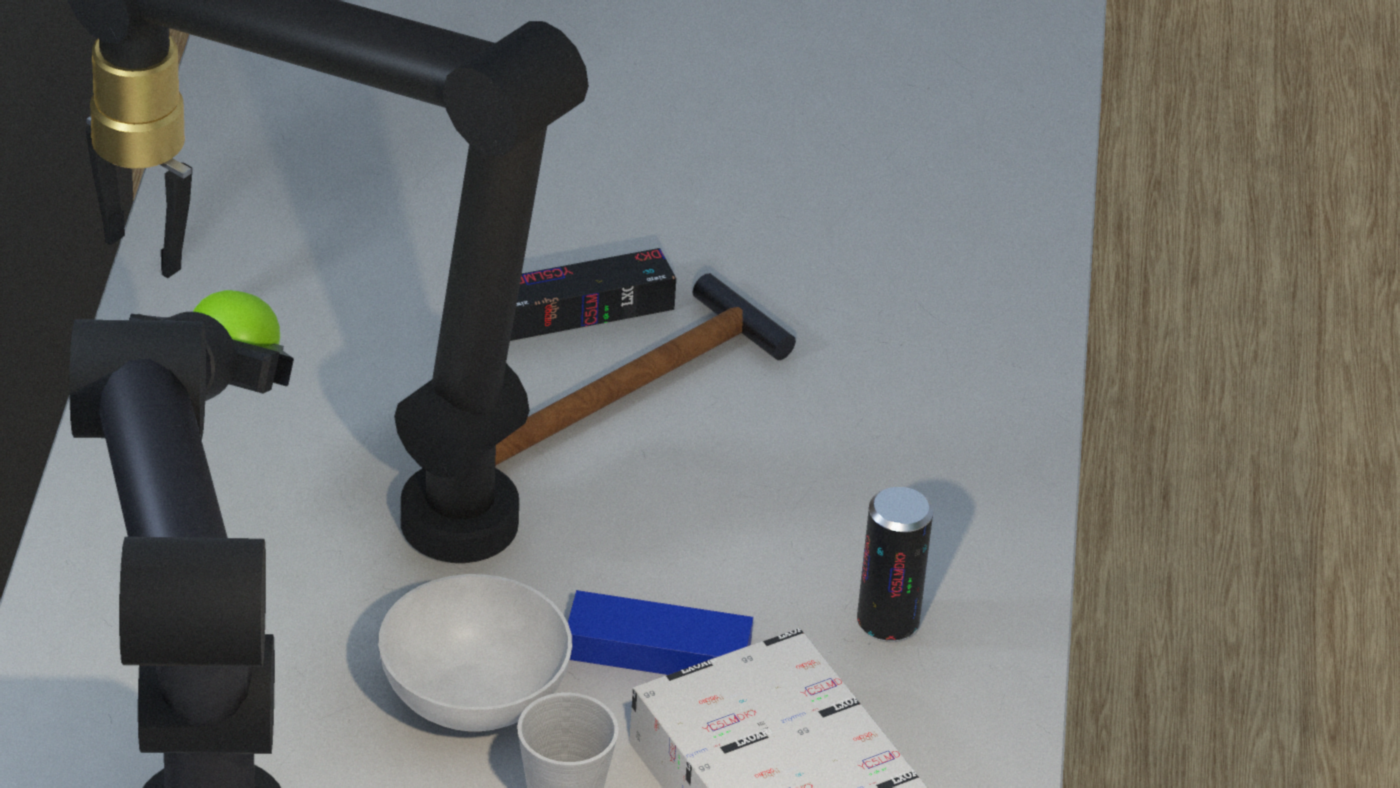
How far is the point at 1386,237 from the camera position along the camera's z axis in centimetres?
513.0

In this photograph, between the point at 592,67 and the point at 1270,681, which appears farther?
the point at 1270,681

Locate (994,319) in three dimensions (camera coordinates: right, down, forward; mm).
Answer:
(268, -68, 3867)

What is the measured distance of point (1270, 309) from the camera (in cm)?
501.5

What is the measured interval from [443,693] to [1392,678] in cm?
145.1

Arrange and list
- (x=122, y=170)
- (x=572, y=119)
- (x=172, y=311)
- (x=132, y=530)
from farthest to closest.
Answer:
(x=122, y=170) > (x=572, y=119) > (x=172, y=311) > (x=132, y=530)

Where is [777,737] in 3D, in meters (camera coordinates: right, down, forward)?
(0.061, 0.272, 3.362)

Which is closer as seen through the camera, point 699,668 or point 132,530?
point 132,530

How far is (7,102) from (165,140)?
0.604 metres

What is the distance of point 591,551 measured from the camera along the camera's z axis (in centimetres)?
360.6

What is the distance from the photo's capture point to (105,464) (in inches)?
143.90

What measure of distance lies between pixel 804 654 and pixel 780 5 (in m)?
0.983

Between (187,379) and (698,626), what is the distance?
509 mm

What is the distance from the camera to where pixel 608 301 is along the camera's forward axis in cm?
381.6

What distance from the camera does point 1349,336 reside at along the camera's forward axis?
4.985 meters

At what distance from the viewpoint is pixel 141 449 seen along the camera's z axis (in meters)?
3.139

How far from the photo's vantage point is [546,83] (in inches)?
127.87
